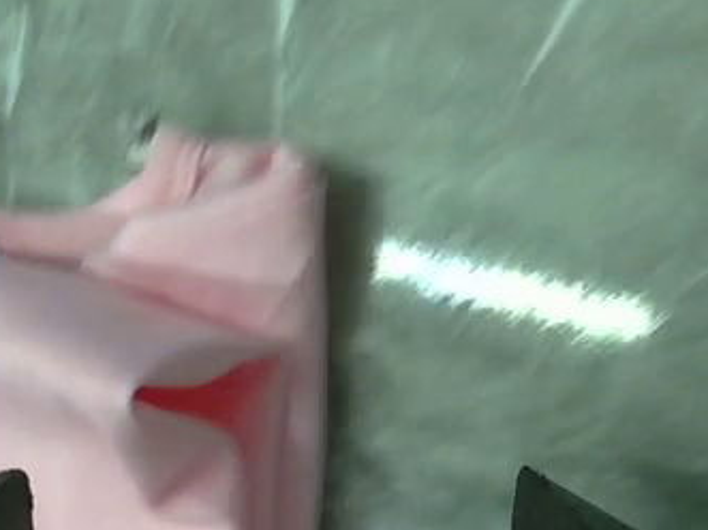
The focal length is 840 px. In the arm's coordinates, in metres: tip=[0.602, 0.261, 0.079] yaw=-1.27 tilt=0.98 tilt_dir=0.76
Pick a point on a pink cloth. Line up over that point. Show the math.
Pink cloth: pixel (125, 355)
Where the gripper would land: (406, 462)
Gap right in the picture ≈ -0.039 m
Gap up in the picture ≈ 0.025 m
Picture right, in the arm's axes = (cos(yaw), sin(yaw)) = (cos(-1.27), sin(-1.27)) = (0.296, -0.955)
Picture up, in the arm's axes = (-sin(yaw), cos(yaw)) = (0.955, 0.296)
Move = gap right × picture right + gap up × picture up = -0.039 × (0.296, -0.955) + 0.025 × (0.955, 0.296) = (0.012, 0.045) m
New position = tip + move = (0.602, 0.261) + (0.012, 0.045) = (0.614, 0.306) m
Distance to move = √(0.012² + 0.045²) = 0.047 m
Lined up before moving (within 0.02 m)? 0.047 ≥ 0.02, so no
